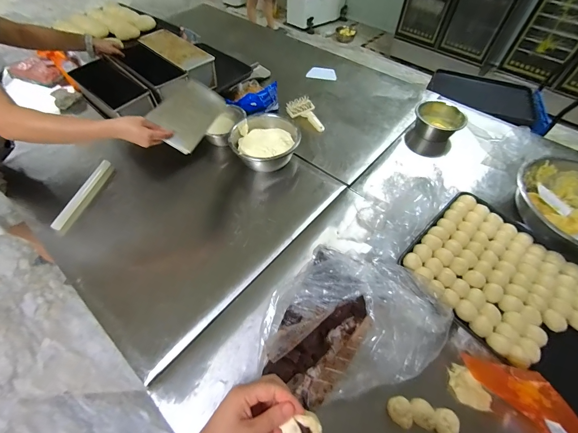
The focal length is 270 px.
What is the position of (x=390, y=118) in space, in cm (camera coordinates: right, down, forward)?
(44.9, -43.4, 120.6)

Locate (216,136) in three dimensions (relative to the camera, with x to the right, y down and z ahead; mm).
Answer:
(-278, -308, 1054)

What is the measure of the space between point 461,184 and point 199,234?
99.0cm

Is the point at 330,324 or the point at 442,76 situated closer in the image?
the point at 330,324

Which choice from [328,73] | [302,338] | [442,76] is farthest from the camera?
[442,76]

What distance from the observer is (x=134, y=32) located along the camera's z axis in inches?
54.63

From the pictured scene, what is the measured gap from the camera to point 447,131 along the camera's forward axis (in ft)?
3.684

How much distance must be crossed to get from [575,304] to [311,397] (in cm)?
71.4

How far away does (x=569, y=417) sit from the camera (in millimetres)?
529

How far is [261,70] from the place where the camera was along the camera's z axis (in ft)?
4.418

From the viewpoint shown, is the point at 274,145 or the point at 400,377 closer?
the point at 400,377

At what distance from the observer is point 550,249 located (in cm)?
78.4

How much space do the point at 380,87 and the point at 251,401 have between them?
1424 millimetres

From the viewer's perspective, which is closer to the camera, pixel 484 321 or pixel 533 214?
pixel 484 321

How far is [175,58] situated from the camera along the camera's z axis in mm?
1060

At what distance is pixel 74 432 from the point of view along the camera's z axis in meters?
1.194

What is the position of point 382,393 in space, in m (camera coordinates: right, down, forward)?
(0.230, 0.434, 0.669)

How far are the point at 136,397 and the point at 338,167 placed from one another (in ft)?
4.582

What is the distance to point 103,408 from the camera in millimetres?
1256

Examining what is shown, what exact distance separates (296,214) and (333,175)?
0.738ft

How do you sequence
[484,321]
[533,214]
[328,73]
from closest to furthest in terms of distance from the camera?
[484,321], [533,214], [328,73]

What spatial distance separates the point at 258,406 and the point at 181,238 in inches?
29.35

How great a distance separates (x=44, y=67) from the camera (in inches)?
54.71
